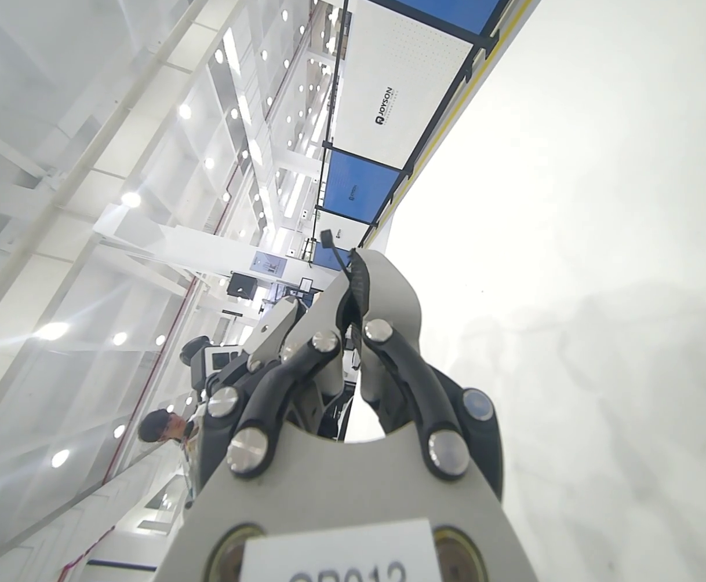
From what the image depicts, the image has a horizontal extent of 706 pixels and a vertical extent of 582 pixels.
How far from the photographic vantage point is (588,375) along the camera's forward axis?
135 millimetres

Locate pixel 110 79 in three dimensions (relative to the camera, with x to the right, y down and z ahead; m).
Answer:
(-4.094, -3.601, 4.163)

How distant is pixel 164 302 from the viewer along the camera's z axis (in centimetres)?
629.0

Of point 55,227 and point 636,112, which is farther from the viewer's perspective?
point 55,227

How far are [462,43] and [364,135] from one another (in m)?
1.073

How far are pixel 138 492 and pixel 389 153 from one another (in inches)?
323.34

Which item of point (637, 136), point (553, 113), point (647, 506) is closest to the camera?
point (647, 506)

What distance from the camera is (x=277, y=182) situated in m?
6.798

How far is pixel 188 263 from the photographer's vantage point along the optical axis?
16.587 feet

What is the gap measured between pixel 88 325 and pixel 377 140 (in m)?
5.824

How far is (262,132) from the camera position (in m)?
6.316

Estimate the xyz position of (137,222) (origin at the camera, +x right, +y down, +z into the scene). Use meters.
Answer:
(-3.688, -1.225, 4.453)

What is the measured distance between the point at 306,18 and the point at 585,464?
9.779 meters

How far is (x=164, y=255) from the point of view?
194.22 inches

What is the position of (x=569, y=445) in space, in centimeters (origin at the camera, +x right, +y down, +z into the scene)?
(11.2, 7.8, 13.8)

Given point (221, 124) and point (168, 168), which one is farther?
point (221, 124)

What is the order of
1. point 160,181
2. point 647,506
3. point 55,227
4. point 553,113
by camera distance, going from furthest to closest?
1. point 160,181
2. point 55,227
3. point 553,113
4. point 647,506

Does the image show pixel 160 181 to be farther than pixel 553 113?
Yes

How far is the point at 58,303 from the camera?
4.025 metres

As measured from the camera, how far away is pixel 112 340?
5279 mm

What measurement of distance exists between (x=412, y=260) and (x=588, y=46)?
0.996 feet

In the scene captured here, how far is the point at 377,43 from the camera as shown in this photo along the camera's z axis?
1.781m

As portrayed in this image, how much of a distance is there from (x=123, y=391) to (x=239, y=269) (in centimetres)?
381.8
